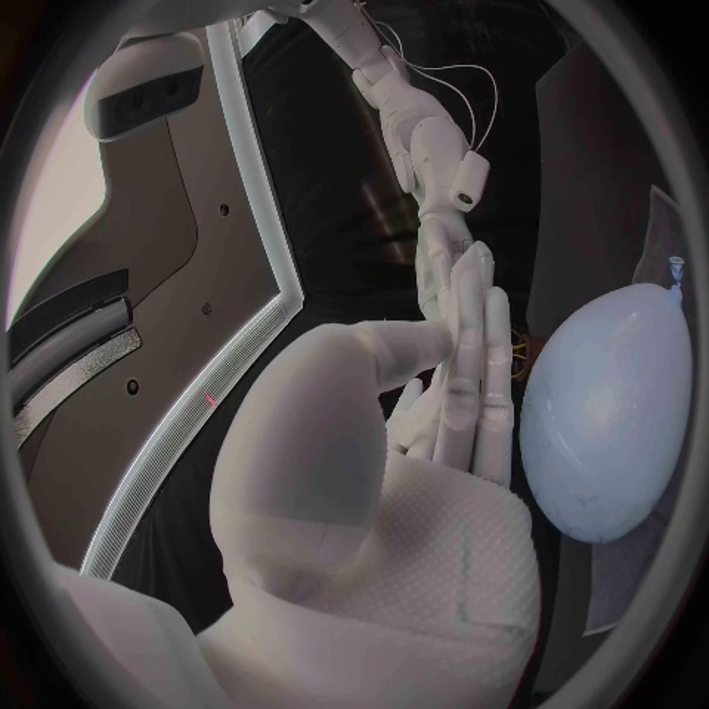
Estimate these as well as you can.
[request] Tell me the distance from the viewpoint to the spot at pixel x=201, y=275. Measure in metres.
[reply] 0.979 metres, roughly.
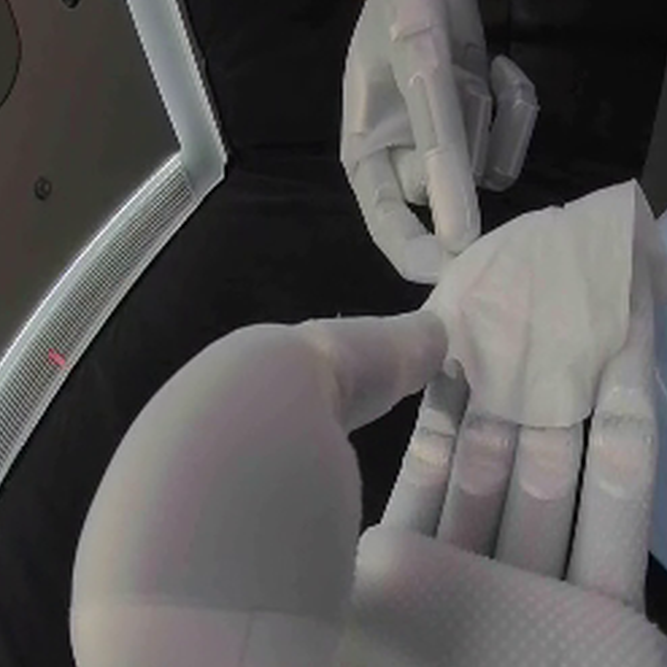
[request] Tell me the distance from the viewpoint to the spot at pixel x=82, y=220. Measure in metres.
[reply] 1.138 metres, roughly.
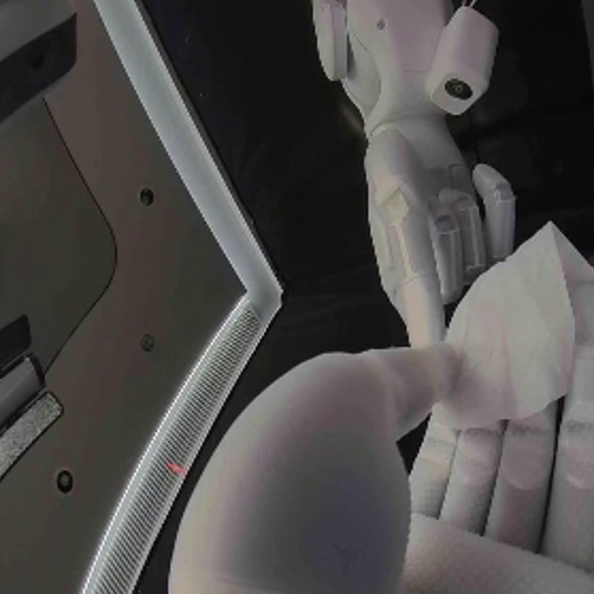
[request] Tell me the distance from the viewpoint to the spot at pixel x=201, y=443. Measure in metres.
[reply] 1.367 metres, roughly.
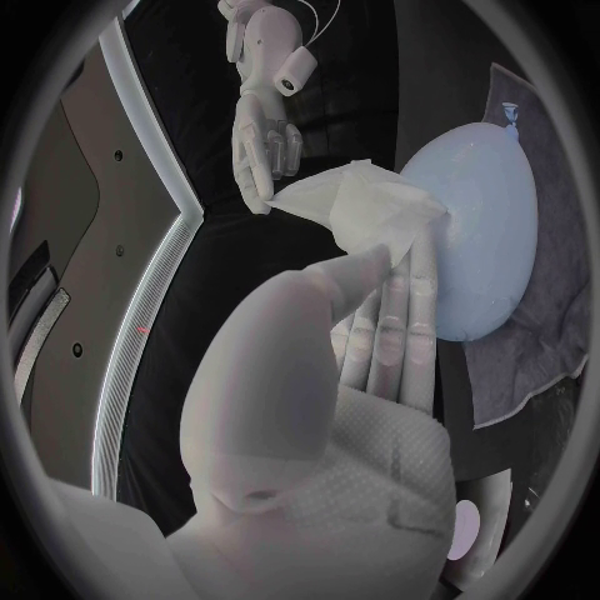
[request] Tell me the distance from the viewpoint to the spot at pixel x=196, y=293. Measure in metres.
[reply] 1.041 metres, roughly.
